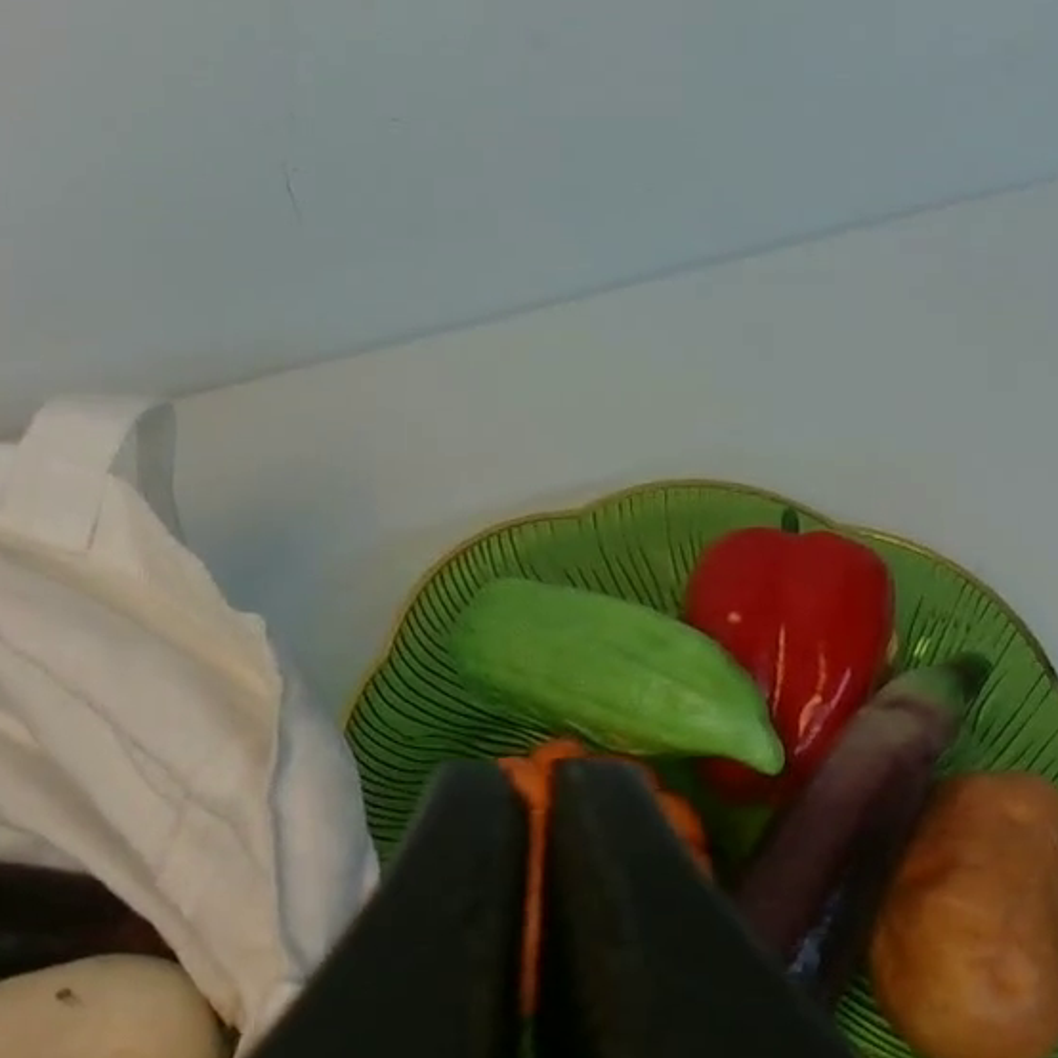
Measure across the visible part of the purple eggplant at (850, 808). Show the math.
Actual span ≈ 3.3 cm
Opposite edges: (806, 789), (911, 834)
Span in pixels = √((911 − 806)² + (834 − 789)²) = 114 px
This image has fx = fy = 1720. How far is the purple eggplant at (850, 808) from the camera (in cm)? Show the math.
Depth = focal length × actual span ÷ span in pixels = 1720 × 3.3 ÷ 114 = 49.8 cm
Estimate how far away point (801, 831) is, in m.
0.502
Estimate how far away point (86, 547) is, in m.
0.426
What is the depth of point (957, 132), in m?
0.773
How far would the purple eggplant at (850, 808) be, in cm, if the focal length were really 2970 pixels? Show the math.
Depth = focal length × actual span ÷ span in pixels = 2970 × 3.3 ÷ 114 = 86.0 cm
